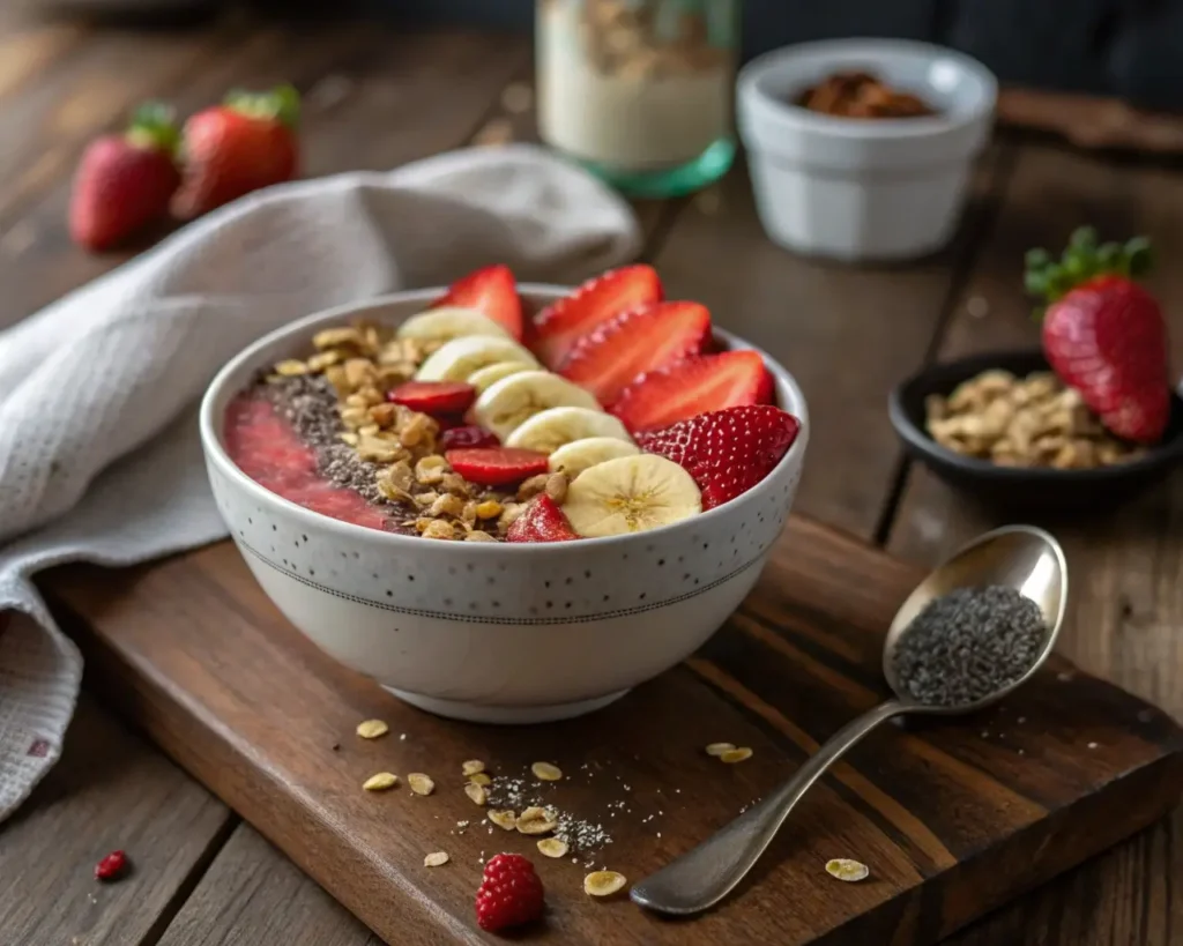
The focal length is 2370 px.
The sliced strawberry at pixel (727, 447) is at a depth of 55.6 centimeters.
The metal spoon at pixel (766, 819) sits 53.1 centimeters from the camera.
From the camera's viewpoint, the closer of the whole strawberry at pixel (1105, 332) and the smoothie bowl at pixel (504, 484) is the smoothie bowl.
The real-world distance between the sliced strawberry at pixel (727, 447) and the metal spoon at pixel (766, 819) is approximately 8.8 centimeters.
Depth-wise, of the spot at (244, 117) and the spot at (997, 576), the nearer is the spot at (997, 576).
